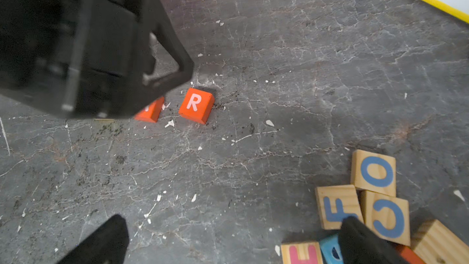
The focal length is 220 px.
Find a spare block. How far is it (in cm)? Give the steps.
Pixel: (375, 174)
Edge pixels: (370, 191), (379, 154)
Size in pixels = sqrt((379 - 370)^2 + (191 - 154)^2) = 38 px
Actual size ≈ 3.0 cm
Depth = focal length * actual size / size in pixels = 220 * 3.0 / 38 = 17.4 cm
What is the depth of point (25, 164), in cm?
26.1
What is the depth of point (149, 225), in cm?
21.0
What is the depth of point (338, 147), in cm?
20.8
